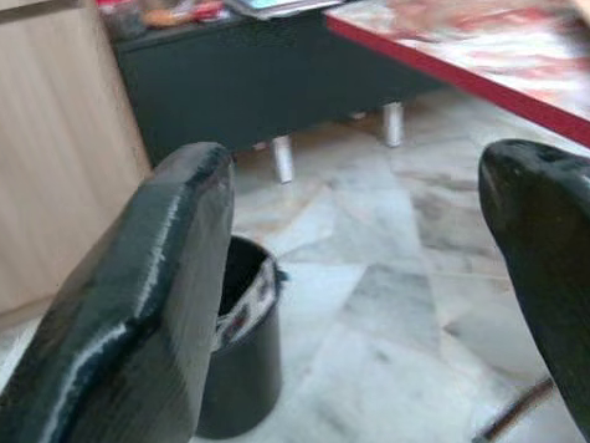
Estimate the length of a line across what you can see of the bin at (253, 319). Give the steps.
Actual span: about 33.2 cm
Opposite edges: (234, 436), (266, 249)
Span in pixels = sqrt((266 - 234)^2 + (436 - 249)^2) = 190 px
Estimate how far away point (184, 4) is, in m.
1.193
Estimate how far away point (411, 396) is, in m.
0.916
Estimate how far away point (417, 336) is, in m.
1.020
